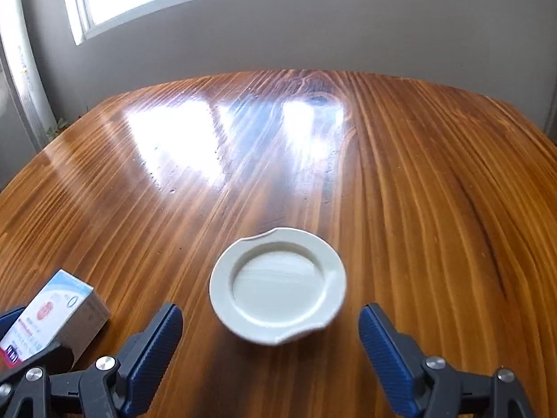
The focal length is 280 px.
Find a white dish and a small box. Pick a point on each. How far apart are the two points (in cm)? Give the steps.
White dish: pixel (278, 285), depth ≈ 12.6 cm
Small box: pixel (68, 311), depth ≈ 11.5 cm
Difference in the image plane ≈ 11.5 cm
Depth difference = 12.6 − 11.5 = 1.1 cm
Distance = √(difference in the image plane² + depth difference²) = √(11.5² + 1.1²) = 11.6 cm
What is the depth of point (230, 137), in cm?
27.1
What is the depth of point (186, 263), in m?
0.16
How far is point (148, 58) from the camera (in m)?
0.95
